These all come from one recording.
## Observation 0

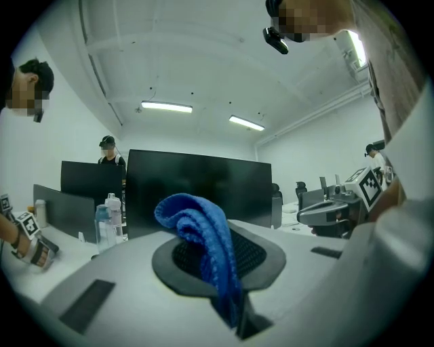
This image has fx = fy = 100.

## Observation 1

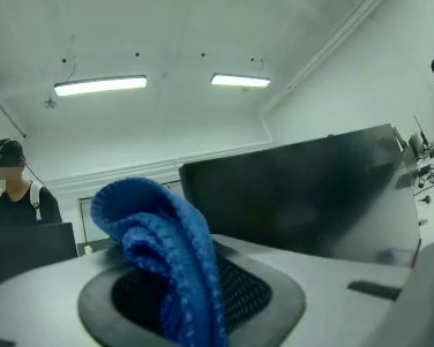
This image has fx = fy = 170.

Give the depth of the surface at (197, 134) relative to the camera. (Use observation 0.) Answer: About 3.50 m.
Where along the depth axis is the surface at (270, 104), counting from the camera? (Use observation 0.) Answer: 2.47 m from the camera.
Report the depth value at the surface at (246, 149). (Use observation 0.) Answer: It's 4.17 m away.
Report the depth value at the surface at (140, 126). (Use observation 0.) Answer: Around 2.86 m.
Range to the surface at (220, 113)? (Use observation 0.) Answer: About 2.97 m.
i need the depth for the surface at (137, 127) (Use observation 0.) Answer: The surface at (137, 127) sits about 2.82 m away.
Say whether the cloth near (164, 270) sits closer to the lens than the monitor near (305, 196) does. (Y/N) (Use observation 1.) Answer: Y.
